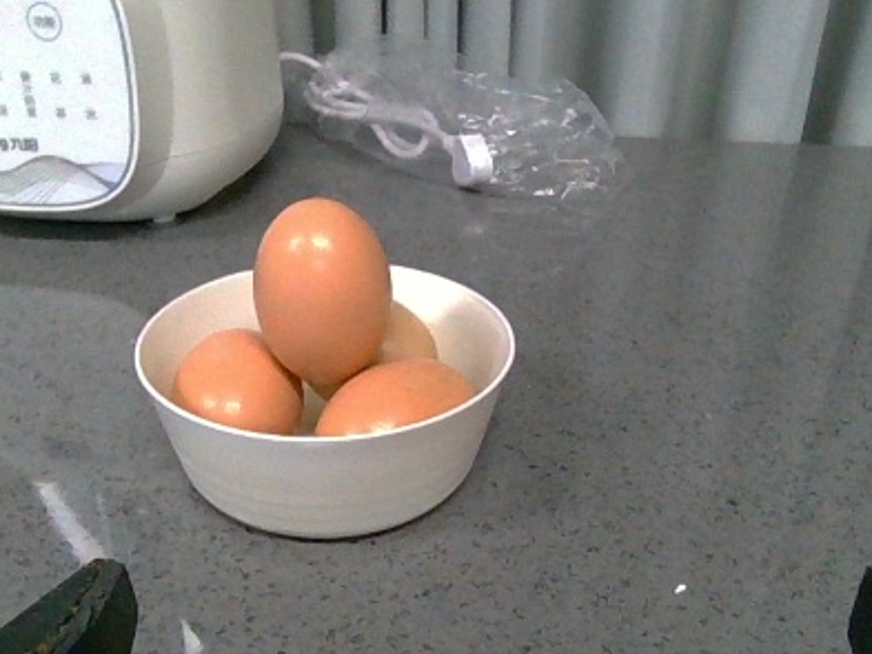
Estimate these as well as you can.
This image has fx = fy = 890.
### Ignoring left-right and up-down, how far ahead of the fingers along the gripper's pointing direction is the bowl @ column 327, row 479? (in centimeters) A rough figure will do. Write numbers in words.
Thirteen centimetres

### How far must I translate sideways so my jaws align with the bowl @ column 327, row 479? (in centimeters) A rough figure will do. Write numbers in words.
Left by three centimetres

